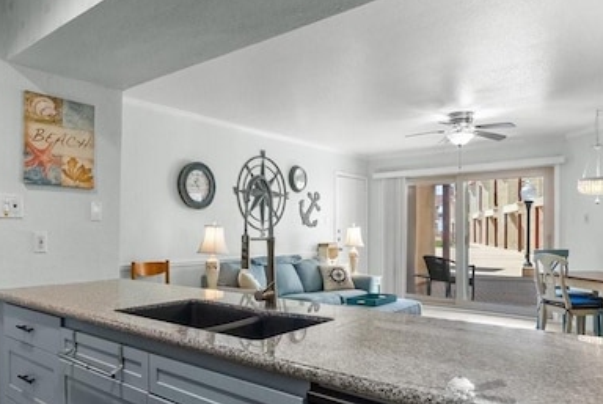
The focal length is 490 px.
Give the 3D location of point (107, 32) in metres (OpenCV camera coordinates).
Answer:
(-0.81, -0.70, 2.04)

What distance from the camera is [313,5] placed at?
1.88 metres

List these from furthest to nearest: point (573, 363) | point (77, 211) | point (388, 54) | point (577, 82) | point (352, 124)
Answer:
point (352, 124)
point (577, 82)
point (388, 54)
point (77, 211)
point (573, 363)

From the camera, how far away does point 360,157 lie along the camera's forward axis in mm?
7664

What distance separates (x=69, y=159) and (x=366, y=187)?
5672mm

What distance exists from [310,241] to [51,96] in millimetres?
4416

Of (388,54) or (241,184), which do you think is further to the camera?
(241,184)

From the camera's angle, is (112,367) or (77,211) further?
(77,211)

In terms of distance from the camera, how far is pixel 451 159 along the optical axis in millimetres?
7104

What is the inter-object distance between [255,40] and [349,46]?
1.20 m

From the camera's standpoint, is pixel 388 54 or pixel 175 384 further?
pixel 388 54

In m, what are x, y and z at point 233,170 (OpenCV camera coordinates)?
(-0.77, -0.34, 5.44)

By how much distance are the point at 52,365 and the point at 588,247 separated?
5888mm

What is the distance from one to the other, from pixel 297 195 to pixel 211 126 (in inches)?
64.0

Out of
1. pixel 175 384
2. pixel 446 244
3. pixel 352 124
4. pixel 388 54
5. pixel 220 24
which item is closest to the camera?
pixel 175 384

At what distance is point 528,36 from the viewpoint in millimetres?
3142

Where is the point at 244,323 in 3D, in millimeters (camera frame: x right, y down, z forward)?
(-217, 452, 1800)

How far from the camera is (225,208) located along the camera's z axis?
5.33 metres

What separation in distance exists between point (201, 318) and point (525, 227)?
6093 millimetres

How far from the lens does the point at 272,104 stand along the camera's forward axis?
461 cm

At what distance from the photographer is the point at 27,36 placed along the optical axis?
217cm

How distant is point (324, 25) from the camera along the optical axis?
115 inches

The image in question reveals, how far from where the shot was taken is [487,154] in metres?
6.84
